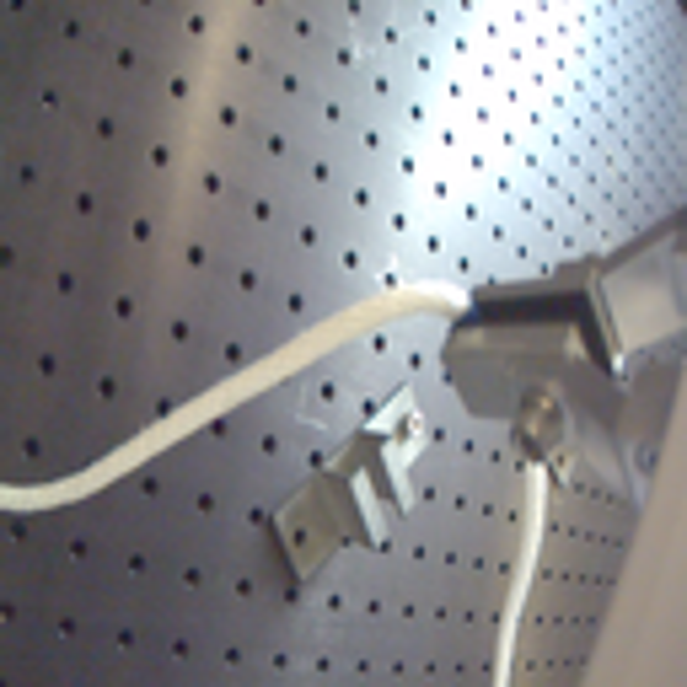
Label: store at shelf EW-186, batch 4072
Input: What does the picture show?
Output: A perforated metal surface with a bent metal bracket on it and a grey fixture that has pale cables attached.
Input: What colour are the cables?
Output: Off-white
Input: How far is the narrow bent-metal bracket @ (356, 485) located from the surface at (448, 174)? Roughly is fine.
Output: 0.15 metres
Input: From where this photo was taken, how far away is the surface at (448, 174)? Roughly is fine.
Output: 0.31 metres
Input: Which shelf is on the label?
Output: EW-186
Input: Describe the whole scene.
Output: A grey metal surface covered in rows of small dark holes fills most of the view, with a bright glare near the top right. A bent metal bracket sits near the middle, and a grey fixture is on the right. One pale cable runs left from the fixture and another runs down towards the bottom edge.
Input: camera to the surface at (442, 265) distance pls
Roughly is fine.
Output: 0.30 metres
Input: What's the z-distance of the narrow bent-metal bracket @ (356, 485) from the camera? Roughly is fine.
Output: 0.23 metres
